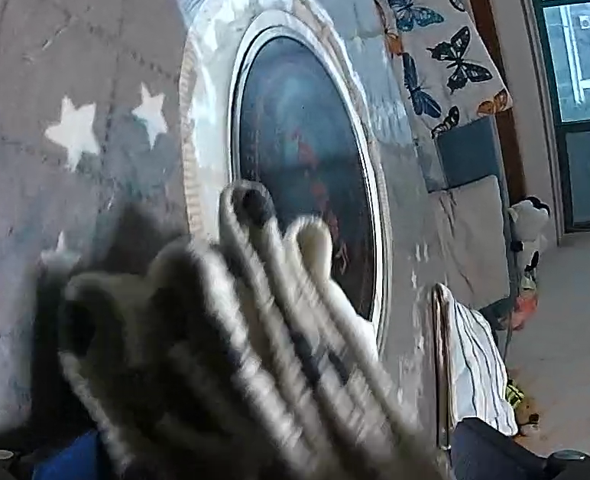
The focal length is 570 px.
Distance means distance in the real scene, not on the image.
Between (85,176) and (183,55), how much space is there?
88 millimetres

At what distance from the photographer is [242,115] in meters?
0.290

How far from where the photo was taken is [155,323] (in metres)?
0.151

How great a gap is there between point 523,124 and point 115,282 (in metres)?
2.922

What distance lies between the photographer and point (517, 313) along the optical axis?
2605mm

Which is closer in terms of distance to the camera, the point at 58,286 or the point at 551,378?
the point at 58,286

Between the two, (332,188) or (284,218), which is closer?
(284,218)

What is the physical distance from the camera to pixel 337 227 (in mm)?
403

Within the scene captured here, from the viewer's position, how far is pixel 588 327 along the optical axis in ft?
8.304

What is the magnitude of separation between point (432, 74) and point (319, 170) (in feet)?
5.701

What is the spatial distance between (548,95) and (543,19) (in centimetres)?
40.4

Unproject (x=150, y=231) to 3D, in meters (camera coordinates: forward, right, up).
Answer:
(0.206, -0.053, 0.003)

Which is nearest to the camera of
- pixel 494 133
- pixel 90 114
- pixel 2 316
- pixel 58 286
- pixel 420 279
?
pixel 2 316

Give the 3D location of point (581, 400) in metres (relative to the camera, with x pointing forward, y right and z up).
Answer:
(2.194, 1.266, -0.678)

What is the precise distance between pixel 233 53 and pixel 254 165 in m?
0.061

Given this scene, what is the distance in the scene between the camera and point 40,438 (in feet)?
0.472

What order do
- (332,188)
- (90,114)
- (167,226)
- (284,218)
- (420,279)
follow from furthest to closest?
1. (420,279)
2. (332,188)
3. (284,218)
4. (167,226)
5. (90,114)

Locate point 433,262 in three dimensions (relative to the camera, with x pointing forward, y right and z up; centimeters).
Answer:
(71.5, 17.8, -2.8)

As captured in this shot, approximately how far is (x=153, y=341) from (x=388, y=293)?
1.213 ft

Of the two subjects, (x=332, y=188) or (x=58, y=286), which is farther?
(x=332, y=188)

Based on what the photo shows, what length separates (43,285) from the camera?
154 mm

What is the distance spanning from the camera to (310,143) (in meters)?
0.375

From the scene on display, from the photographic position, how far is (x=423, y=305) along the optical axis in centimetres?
63.3
